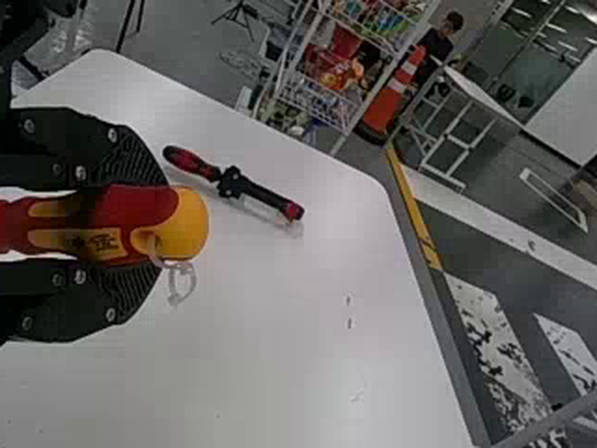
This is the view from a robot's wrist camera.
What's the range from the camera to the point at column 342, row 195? roughly 28.5 inches
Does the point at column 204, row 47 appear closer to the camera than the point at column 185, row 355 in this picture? no
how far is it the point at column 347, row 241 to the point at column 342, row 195 roughly 5.2 inches
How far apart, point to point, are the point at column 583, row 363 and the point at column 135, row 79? roughly 108.7 inches
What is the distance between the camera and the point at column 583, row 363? roughly 93.0 inches
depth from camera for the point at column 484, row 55 roughly 241.3 inches
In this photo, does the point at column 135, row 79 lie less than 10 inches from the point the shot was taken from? no
